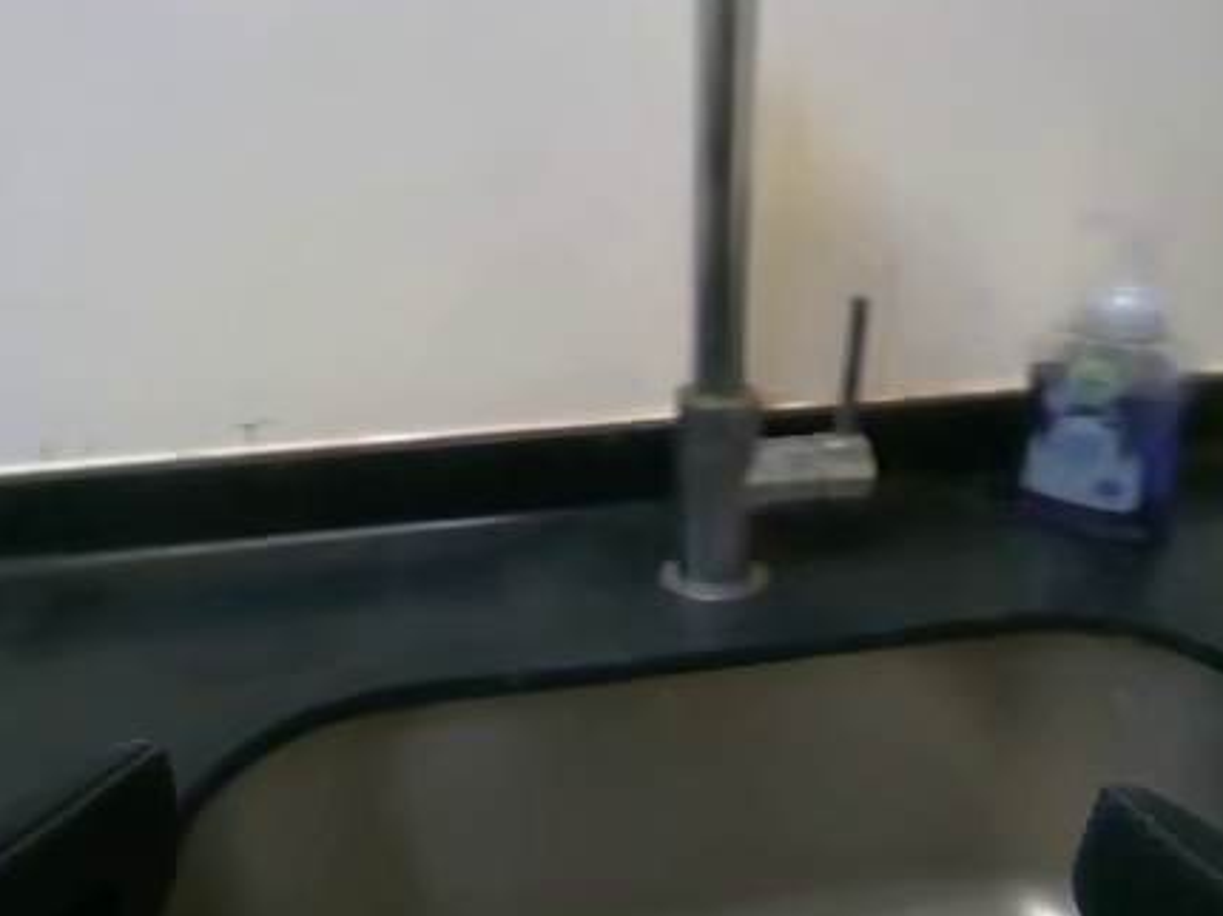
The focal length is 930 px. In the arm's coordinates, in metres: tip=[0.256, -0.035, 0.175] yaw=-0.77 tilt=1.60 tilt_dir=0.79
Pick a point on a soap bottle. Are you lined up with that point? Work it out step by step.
Soap bottle: pixel (1104, 411)
Spot straight below the gripper: below the picture
Offset right in the picture ~ 0.216 m
Offset up in the picture ~ 0.345 m
Picture right, in the arm's axes = (cos(yaw), sin(yaw)) = (cos(-0.77), sin(-0.77)) = (0.718, -0.696)
Picture up, in the arm's axes = (-sin(yaw), cos(yaw)) = (0.696, 0.718)
Move = offset right * picture right + offset up * picture up = 0.216 * (0.718, -0.696) + 0.345 * (0.696, 0.718) = (0.395, 0.097) m
Goal = tip + move = (0.256, -0.035) + (0.395, 0.097) = (0.651, 0.062) m
Distance to move = sqrt(0.395**2 + 0.097**2) = 0.407 m
Lined up (within 0.02 m)? 0.407 >= 0.02, so no
